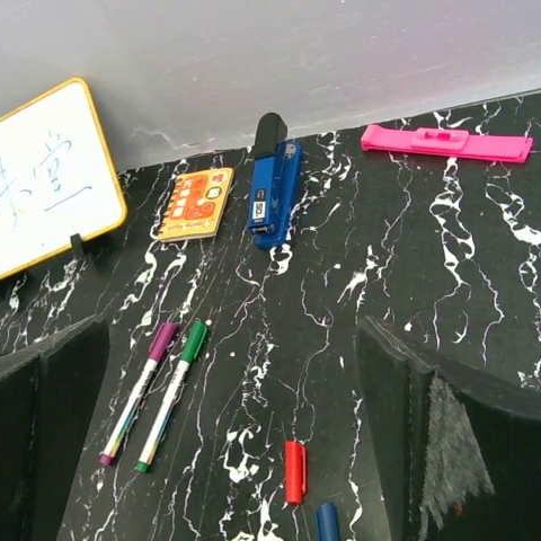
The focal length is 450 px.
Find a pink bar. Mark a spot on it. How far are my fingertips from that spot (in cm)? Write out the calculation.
Where the fingertips would meet: pixel (231, 324), depth: about 14.9 cm
Pink bar: pixel (459, 143), depth: about 41.8 cm
Forward = object depth - fingertip depth = 41.8 - 14.9 = 26.9 cm
Right of the fingertips: about 20.2 cm
Down from the fingertips: about -14.1 cm
Straight-line distance = sqrt(forward^2 + right^2 + down^2) = sqrt(26.9^2 + 20.2^2 + (-14.1)^2) = 36.5 cm
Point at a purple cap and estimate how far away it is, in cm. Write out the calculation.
Position in the image: (166, 331)
Edge pixels: (153, 358), (171, 322)
Size in the image = sqrt((171 - 153)^2 + (358 - 322)^2) = 40 px
Real size: about 3.9 cm
Distance = focal length * real size / size in the image = 450 * 3.9 / 40 = 43.9 cm
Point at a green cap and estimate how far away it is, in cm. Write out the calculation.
Position in the image: (198, 333)
Edge pixels: (186, 360), (202, 323)
Size in the image = sqrt((202 - 186)^2 + (360 - 323)^2) = 40 px
Real size: about 3.8 cm
Distance = focal length * real size / size in the image = 450 * 3.8 / 40 = 42.8 cm
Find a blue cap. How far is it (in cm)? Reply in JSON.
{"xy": [326, 512], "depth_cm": 29.1}
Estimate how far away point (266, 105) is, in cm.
54.2
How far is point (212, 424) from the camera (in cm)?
37.4
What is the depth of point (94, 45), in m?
0.54
